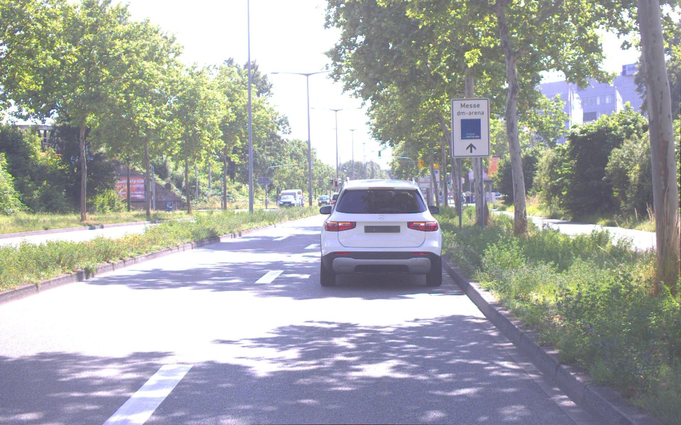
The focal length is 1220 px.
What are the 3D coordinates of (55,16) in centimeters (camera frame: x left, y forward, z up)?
(997, 4289, 672)

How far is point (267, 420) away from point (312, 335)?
4.67 meters

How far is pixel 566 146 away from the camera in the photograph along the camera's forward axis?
202 ft

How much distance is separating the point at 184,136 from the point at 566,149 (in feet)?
88.7

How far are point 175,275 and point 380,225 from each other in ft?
15.1

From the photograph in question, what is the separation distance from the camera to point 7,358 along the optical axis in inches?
418

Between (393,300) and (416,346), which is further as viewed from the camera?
(393,300)

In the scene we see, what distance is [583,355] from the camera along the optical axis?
9284 mm

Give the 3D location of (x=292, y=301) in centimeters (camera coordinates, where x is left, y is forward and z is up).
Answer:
(60, 1581, -121)

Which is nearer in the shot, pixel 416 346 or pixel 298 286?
pixel 416 346

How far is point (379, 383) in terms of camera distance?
9.43 m

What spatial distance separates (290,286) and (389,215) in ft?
6.51

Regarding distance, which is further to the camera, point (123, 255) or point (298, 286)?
point (123, 255)

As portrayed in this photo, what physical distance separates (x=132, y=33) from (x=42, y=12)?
48.8 feet

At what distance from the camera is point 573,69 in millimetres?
44450

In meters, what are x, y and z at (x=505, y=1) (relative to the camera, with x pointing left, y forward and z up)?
(-3.97, 28.82, 4.86)

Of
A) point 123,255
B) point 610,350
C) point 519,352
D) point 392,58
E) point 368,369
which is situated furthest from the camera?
point 392,58

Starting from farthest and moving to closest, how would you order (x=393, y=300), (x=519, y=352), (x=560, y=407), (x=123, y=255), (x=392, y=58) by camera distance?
(x=392, y=58) → (x=123, y=255) → (x=393, y=300) → (x=519, y=352) → (x=560, y=407)

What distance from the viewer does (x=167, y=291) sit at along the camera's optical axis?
678 inches

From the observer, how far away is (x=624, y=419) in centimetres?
737

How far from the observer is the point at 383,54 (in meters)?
39.9

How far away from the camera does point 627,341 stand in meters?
8.99

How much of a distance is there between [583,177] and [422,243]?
43133 mm
